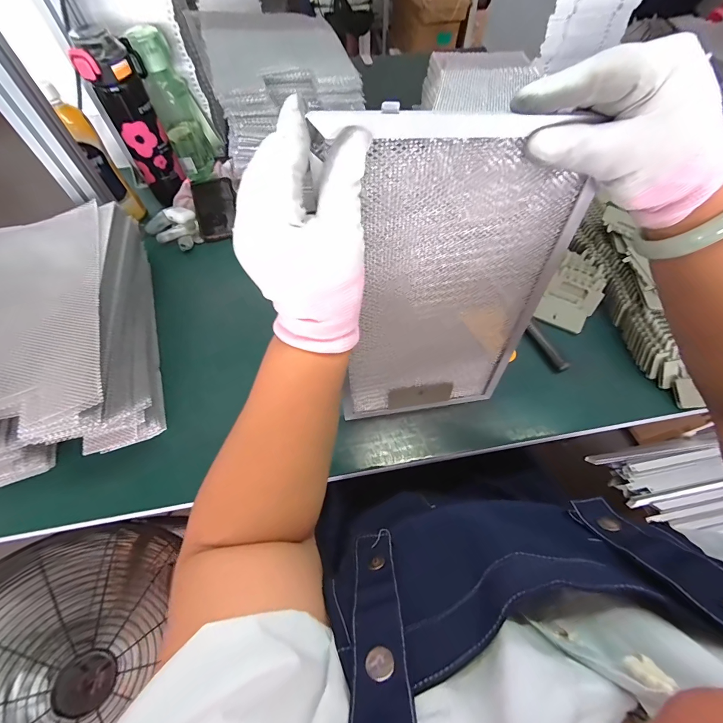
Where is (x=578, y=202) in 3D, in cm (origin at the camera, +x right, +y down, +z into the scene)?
(16.4, -12.0, 25.6)

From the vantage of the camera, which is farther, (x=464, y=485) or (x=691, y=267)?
(x=464, y=485)

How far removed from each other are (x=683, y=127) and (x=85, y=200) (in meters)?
0.710

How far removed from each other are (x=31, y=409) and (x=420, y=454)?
0.433 meters

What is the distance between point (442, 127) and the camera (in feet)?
0.660

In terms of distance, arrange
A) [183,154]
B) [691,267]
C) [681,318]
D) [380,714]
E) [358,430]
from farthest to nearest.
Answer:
[183,154], [358,430], [681,318], [691,267], [380,714]

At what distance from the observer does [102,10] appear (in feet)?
1.821

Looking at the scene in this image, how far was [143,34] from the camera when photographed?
0.549m

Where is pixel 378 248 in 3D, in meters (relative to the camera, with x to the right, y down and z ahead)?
(0.013, -0.088, 0.263)

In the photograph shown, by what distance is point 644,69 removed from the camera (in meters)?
0.175

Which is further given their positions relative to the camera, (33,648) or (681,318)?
(33,648)

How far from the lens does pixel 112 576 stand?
0.638 m

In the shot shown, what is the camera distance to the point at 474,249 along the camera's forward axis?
27.8 cm

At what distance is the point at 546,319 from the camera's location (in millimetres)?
539

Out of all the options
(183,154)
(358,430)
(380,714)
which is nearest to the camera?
(380,714)

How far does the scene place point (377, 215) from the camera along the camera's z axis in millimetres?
241

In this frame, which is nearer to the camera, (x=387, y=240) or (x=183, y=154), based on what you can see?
(x=387, y=240)

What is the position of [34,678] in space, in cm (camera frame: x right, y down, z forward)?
(-50.3, 48.6, 51.9)

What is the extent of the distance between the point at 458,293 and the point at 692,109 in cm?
17.6

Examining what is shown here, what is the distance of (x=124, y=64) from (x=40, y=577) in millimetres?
847

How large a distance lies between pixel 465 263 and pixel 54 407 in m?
0.424

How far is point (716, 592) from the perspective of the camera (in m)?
0.172
